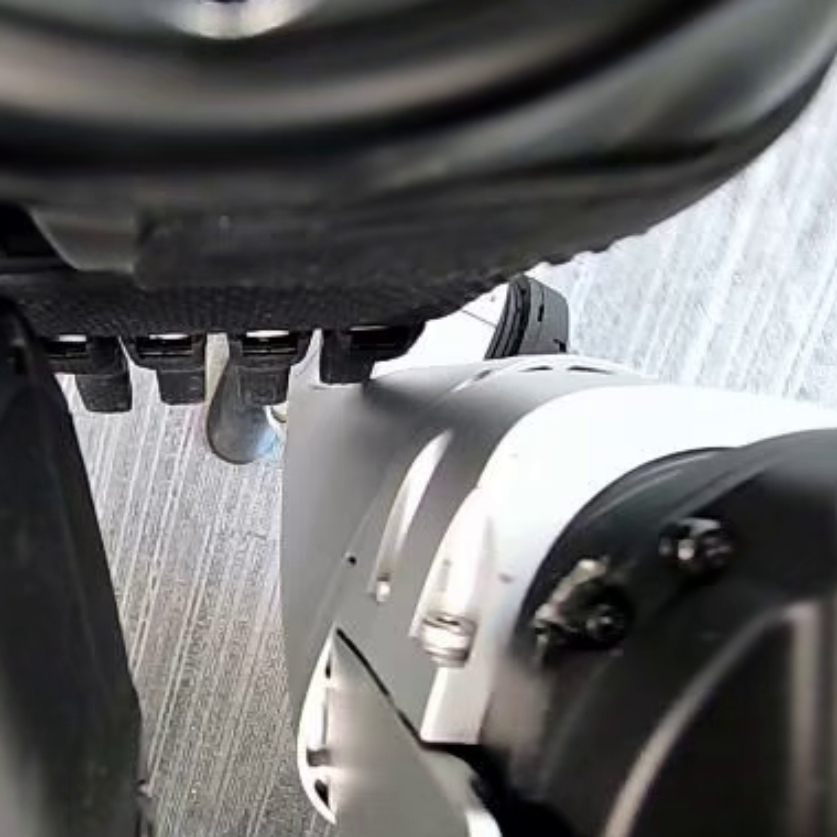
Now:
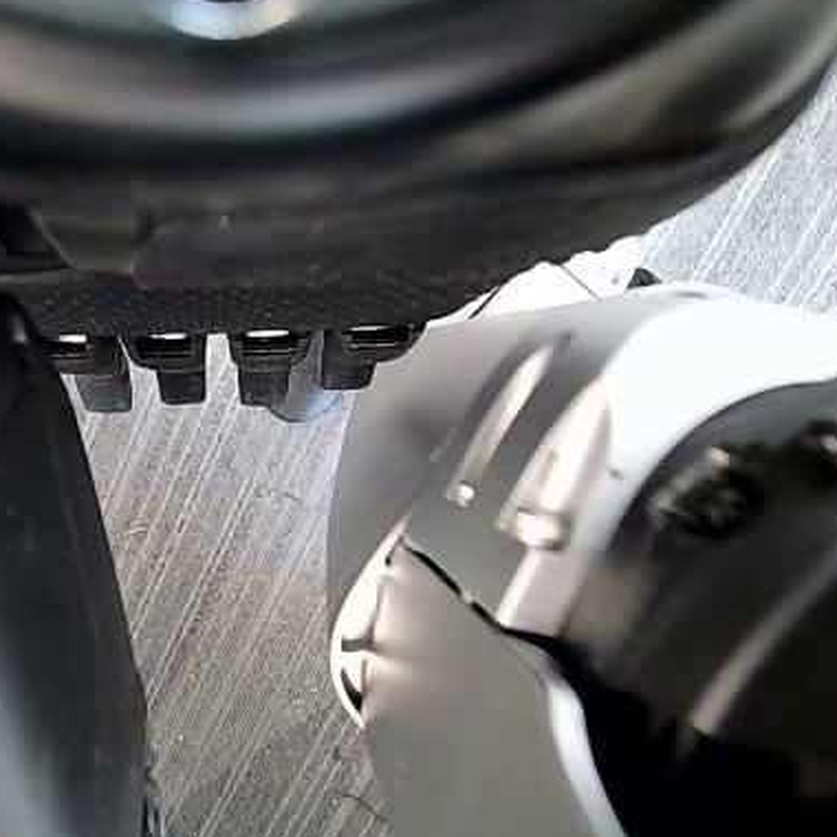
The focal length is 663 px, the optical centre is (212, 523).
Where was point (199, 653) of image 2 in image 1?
[196, 703]
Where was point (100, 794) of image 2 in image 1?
on the gripper
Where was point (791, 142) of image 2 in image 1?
hidden
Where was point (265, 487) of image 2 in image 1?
[229, 531]
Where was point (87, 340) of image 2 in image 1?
on the gripper
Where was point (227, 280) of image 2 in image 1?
on the gripper
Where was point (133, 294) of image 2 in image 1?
on the gripper
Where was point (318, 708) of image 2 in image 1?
hidden
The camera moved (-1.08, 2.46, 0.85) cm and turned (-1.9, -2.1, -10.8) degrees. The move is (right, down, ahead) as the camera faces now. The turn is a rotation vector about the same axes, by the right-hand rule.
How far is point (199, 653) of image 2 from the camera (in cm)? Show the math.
Match in image 1: (196, 703)
Lens distortion: small
Without the rotation = (196, 703) rotated by (1.9, 2.1, 10.8) degrees = (189, 676)
Shift in y = 676 - 653 = 23 px
Pixels from centre = 676 - 523 = 153 px
Depth = (focal length × move down - pixels from centre × move ahead) / shift = (663 × 2.46 - 153 × 0.85) / 23 = (1630.98 - 130.05) / 23 = 1500.93 / 23 = 65.3 cm
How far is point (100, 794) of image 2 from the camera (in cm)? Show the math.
Match in image 1: it moves with the camera, so can't triangulate
Estimated depth ≈ 6.9 cm
